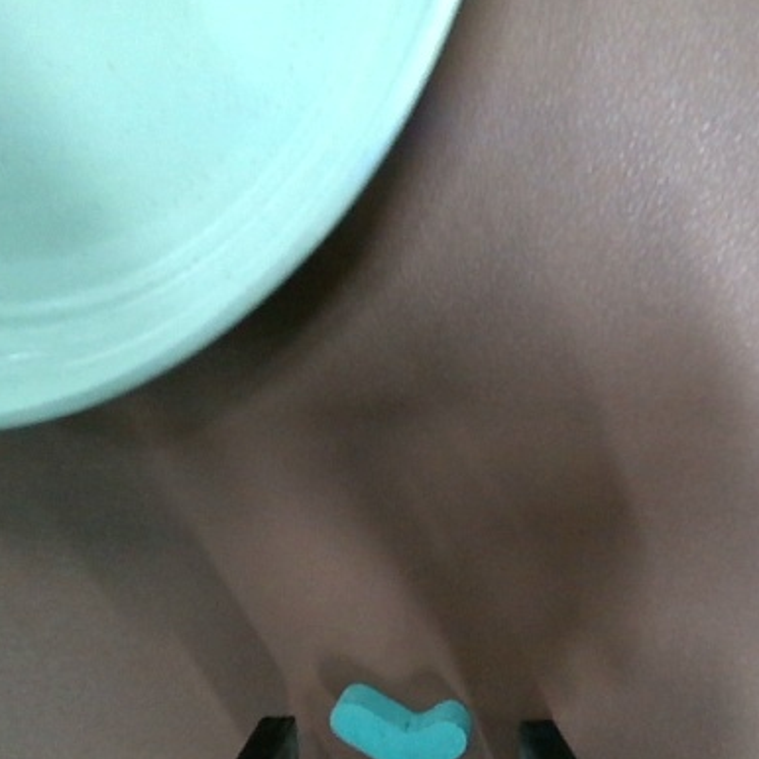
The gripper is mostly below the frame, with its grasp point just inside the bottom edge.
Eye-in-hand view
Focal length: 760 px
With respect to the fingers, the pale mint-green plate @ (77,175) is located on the left.
